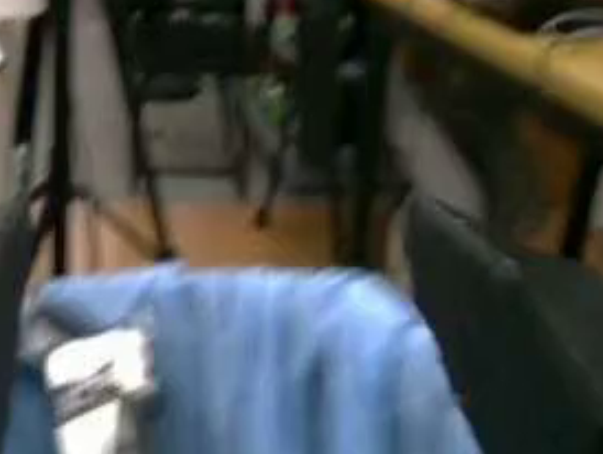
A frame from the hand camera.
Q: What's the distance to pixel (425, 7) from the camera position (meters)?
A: 1.55 metres.
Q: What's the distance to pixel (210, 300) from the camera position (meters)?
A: 0.29 metres.
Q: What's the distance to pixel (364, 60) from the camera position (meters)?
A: 1.79 metres.
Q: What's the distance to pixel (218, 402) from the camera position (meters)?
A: 0.29 metres.
